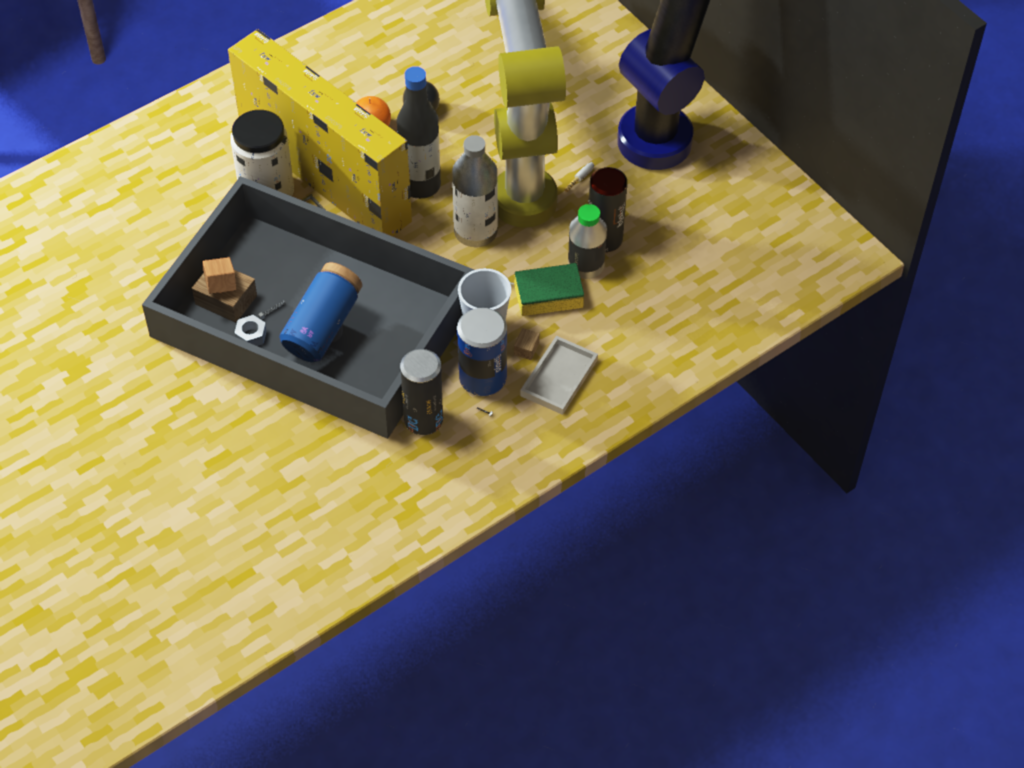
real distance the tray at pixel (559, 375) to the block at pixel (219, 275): 0.49 m.
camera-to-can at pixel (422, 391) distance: 2.56 m.
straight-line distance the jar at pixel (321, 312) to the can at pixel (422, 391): 0.20 m.
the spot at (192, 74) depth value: 3.87 m.
